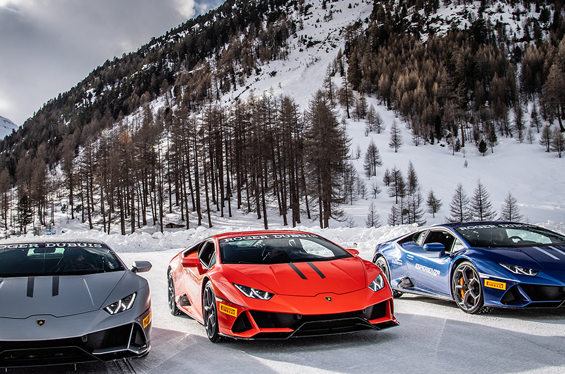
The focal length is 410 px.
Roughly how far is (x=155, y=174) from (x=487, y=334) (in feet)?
171

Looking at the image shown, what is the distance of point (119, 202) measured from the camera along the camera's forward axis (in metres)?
48.1

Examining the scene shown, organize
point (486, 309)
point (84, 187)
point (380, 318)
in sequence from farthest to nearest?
1. point (84, 187)
2. point (486, 309)
3. point (380, 318)

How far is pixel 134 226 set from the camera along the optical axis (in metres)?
50.3

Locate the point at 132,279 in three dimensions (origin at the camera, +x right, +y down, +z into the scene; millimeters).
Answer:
(-1705, 1051, 4642)

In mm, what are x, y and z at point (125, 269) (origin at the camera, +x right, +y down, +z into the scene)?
(-1937, 1014, 5035)

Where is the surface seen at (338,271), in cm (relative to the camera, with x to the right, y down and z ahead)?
(69, 104, 505)

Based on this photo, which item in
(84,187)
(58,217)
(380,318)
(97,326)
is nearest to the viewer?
(97,326)

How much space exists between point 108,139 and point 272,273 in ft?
214

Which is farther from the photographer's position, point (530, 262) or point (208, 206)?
point (208, 206)

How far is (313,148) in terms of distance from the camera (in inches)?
1414

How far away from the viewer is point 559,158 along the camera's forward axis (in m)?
69.2

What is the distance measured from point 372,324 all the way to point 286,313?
103cm

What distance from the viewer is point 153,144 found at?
52.5 metres

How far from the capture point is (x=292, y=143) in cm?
4133

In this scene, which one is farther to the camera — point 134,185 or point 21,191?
point 21,191

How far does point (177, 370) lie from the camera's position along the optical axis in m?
3.92

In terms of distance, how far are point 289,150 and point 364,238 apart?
23.5 metres

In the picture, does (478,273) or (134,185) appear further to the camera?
(134,185)

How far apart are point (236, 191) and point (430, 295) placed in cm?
5044

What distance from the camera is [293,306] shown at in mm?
4421

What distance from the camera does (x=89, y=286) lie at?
167 inches

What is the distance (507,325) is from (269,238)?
3409 millimetres
